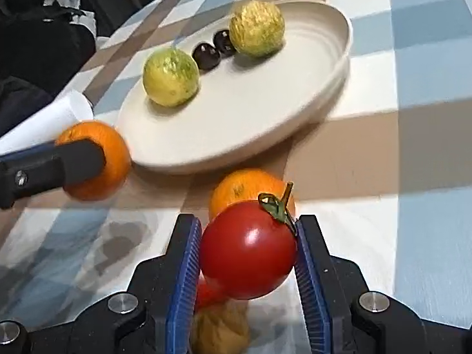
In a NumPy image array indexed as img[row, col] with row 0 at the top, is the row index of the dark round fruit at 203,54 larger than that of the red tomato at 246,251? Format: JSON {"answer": "no"}
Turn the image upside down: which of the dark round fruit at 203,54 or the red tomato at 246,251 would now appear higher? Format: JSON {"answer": "the red tomato"}
